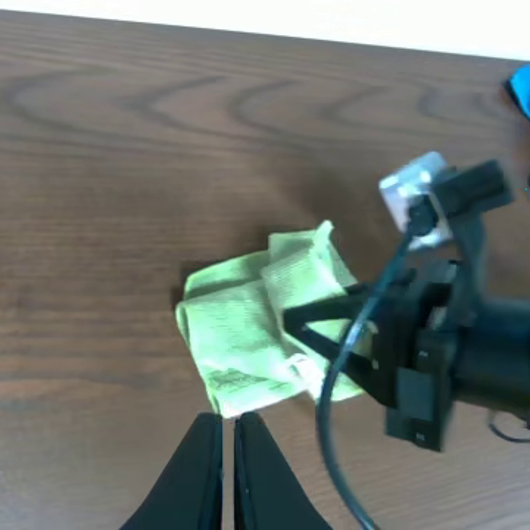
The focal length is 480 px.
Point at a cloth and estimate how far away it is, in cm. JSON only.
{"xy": [256, 331], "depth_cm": 32.8}
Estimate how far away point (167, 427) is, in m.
0.332
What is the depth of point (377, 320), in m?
0.247
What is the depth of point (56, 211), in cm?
36.7
